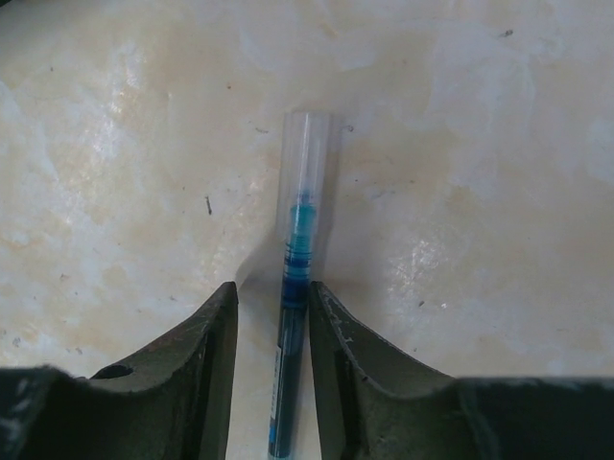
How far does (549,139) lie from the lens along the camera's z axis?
0.135 m

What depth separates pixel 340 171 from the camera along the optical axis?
0.142m

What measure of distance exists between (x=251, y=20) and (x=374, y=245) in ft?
0.281

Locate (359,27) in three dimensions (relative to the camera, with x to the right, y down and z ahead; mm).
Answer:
(16, -64, 133)

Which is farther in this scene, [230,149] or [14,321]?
[14,321]

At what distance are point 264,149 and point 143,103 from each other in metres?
0.046

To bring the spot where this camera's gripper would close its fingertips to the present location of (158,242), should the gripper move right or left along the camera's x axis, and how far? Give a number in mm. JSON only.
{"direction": "left", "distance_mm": 44}

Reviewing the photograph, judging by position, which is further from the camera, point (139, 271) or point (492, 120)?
point (139, 271)

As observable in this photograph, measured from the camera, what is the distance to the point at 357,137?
14.0 cm

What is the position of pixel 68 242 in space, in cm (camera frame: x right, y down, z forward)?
(-9.3, 0.5, 15.6)

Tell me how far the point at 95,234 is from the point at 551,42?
0.168 meters

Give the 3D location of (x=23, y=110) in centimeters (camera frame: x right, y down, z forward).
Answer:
(-10.5, -4.4, 14.7)

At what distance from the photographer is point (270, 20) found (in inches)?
5.28

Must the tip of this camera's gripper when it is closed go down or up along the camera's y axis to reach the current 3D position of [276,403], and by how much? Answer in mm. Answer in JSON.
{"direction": "down", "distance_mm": 47}

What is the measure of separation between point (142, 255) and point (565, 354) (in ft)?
0.516

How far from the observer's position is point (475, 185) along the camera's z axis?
14.0 centimetres

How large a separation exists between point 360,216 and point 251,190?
3.9 cm

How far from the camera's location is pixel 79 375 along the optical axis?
168 mm

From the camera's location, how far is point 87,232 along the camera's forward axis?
6.08 inches

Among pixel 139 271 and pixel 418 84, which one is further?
pixel 139 271

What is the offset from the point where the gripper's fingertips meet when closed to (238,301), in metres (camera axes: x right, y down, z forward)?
(-0.014, 0.005, 0.007)

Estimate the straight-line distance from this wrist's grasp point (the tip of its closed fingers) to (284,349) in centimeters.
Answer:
2.4

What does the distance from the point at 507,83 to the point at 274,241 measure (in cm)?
9.1

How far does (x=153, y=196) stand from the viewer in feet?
0.490

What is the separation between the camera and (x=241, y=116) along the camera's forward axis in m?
0.141
